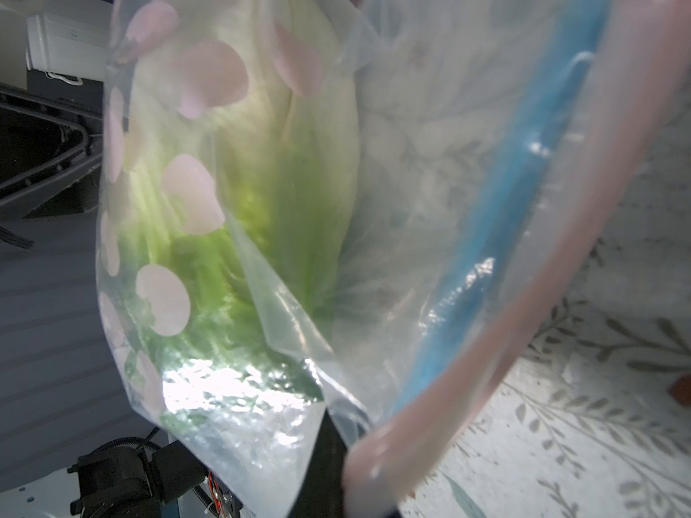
Can you measure the surface at (577, 280) to the surface at (160, 343)?
Answer: 15 centimetres.
Given 22 centimetres, is the surface at (164, 209) nearer the camera than that?
Answer: Yes.
I'd like the distance from the camera to the surface at (567, 451).
Answer: 10 centimetres.
How far back from the lens is the surface at (626, 276)?
Answer: 8 centimetres.
Given 6 centimetres, is the surface at (160, 343) nearer the camera than that?
Answer: No.
What's the distance between the surface at (223, 131) and the surface at (164, 209)?
Answer: 3 centimetres.
Give me the depth of the surface at (80, 472).
Answer: 35 centimetres.
